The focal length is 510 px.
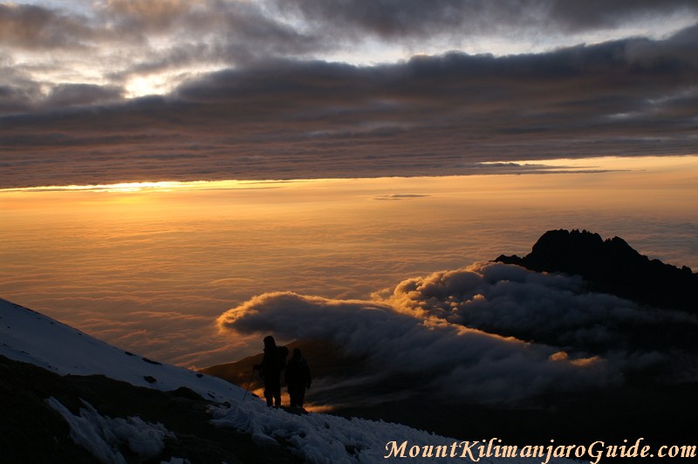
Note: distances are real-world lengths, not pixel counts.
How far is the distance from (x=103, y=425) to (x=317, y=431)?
21.8 ft

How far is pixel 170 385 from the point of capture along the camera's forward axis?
28.5 meters

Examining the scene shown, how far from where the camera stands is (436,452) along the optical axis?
18.9m

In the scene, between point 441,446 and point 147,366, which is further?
point 147,366

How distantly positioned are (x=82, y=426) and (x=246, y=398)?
1653 cm

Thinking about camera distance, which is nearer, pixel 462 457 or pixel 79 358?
pixel 462 457

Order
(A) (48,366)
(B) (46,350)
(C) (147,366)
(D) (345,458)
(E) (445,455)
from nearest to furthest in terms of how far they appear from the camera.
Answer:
(D) (345,458) → (E) (445,455) → (A) (48,366) → (B) (46,350) → (C) (147,366)

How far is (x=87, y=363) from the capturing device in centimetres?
2866

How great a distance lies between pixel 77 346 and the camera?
32.6 m

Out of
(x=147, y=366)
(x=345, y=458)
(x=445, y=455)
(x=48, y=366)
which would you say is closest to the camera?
(x=345, y=458)

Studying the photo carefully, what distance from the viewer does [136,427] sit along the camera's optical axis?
1145 cm

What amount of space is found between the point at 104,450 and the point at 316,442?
19.0 feet

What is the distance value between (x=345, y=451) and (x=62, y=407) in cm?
774

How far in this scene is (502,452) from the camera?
24.1m

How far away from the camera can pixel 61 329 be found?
3603 cm

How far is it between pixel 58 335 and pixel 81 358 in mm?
6196

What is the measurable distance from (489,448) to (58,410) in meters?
19.0

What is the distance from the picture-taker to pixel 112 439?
10750 mm

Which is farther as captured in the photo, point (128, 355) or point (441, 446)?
point (128, 355)

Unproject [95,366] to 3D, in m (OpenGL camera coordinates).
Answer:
(-14.20, -7.55, -28.67)

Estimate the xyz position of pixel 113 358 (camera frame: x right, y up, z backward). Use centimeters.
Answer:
(-1494, -801, -3253)

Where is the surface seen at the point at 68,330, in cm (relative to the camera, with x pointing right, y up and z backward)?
(-1990, -703, -3631)

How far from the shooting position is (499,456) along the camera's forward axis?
74.5ft
